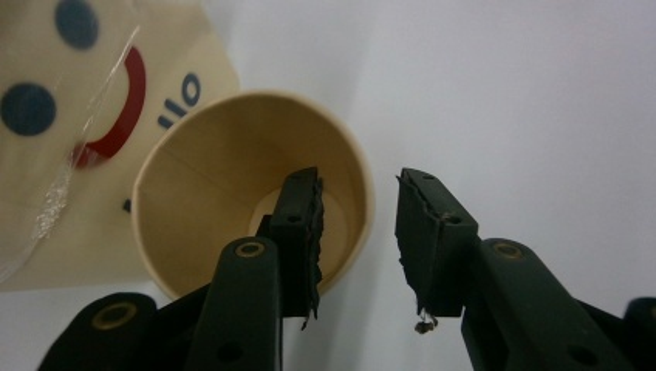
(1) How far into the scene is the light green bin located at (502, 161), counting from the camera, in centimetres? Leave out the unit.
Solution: No light green bin in this image.
